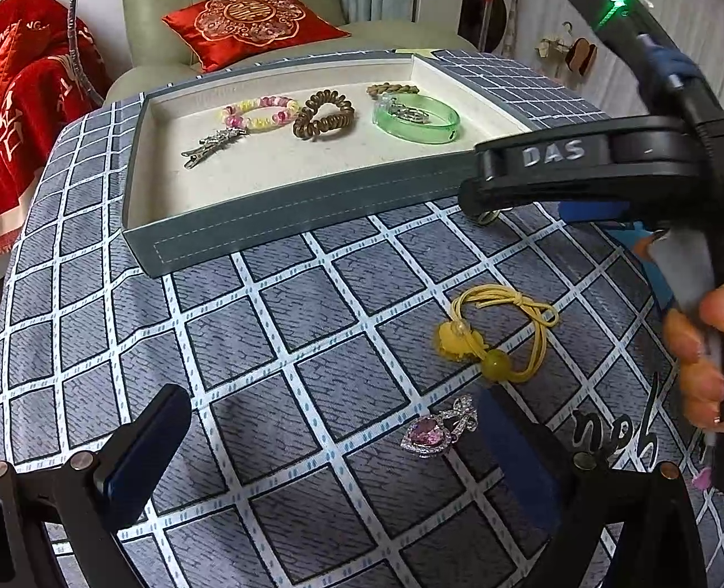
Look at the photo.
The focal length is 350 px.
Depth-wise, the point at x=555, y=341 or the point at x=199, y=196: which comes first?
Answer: the point at x=555, y=341
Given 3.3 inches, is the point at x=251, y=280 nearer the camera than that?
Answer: nope
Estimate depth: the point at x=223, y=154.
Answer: 8.7 inches
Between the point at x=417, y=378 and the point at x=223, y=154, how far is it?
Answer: 7.8 inches
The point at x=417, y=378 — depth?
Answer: 5.5 inches
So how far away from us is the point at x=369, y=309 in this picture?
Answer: 6.2 inches
